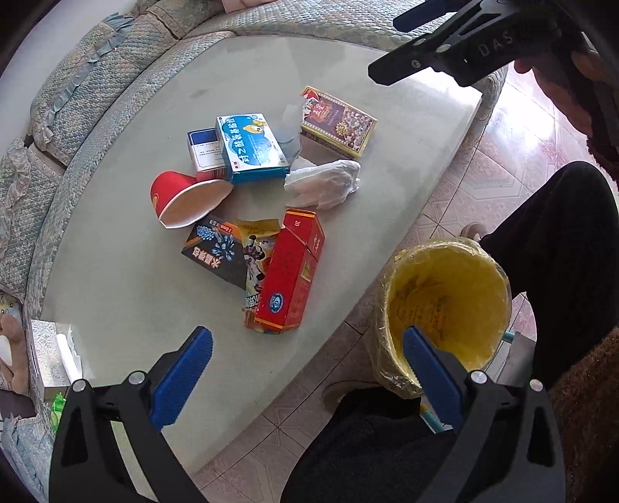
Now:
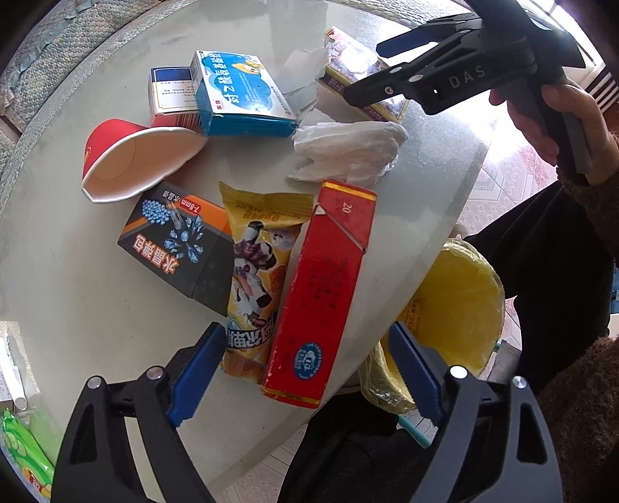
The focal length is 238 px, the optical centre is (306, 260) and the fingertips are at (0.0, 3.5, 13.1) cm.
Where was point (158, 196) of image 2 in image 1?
[206, 223]
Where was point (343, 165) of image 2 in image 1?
[316, 194]
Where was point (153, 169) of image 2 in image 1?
[202, 207]
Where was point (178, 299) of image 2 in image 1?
[220, 283]
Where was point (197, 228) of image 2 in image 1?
[231, 241]
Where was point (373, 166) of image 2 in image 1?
[335, 192]
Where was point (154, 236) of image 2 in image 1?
[205, 247]
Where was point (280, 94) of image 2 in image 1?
[278, 147]
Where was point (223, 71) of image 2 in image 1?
[237, 136]
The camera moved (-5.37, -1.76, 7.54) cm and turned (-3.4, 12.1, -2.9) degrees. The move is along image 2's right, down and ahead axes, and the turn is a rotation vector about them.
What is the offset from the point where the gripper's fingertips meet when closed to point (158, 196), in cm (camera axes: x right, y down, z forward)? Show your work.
Match in image 1: (206, 223)
Lens distortion: too large to triangulate
Depth by eye ≈ 12.1 cm
Right of the camera ≈ -9.0 cm
Down from the camera ≈ -3.9 cm
From the fingertips = (right, down, depth) − fingertips = (-9.0, -3.9, 12.1) − (0.0, 3.5, 13.1) = (-9.0, -7.4, -1.0) cm
Between the fingers? no
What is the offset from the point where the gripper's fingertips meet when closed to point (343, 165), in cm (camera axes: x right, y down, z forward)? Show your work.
Match in image 1: (316, 194)
Lens distortion: small
With the camera's turn undone = (316, 194) rotated by (3.4, -12.1, 2.9) degrees = (269, 177)
Shift in x = 269 − 343 = -74 px
Pixels from centre = 269 − 306 = -37 px
Depth = (focal length × move right − pixels from centre × move ahead) / shift = (238 × (-5.37) − (-37) × 7.54) / (-74) = (-1278.06 − (-278.98)) / (-74) = -999.08 / (-74) = 13.5 cm
Right of the camera ≈ 2.2 cm
Down from the camera ≈ -5.8 cm
From the fingertips = (right, down, depth) − fingertips = (2.2, -5.8, 13.5) − (0.0, 3.5, 13.1) = (2.2, -9.3, 0.4) cm
Between the fingers? no
